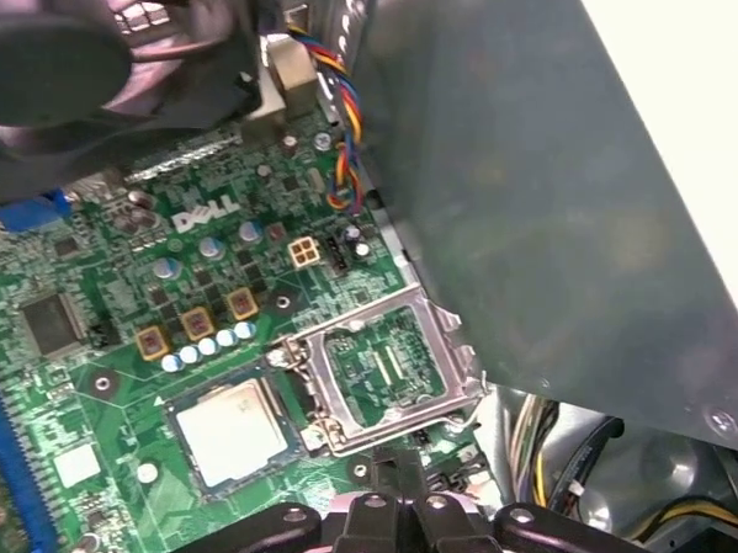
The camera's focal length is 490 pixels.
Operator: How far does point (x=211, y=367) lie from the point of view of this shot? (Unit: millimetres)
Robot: Maybe 193 millimetres.
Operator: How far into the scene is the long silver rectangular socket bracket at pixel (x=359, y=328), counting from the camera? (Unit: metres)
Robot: 0.19 metres, roughly.
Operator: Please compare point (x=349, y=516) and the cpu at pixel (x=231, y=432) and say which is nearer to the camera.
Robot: I'd say point (x=349, y=516).
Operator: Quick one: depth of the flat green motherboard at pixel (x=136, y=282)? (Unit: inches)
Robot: Its depth is about 8 inches.
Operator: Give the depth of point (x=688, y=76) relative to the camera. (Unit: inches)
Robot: It's about 3 inches away.
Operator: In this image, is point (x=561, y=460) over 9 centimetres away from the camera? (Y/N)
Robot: Y.
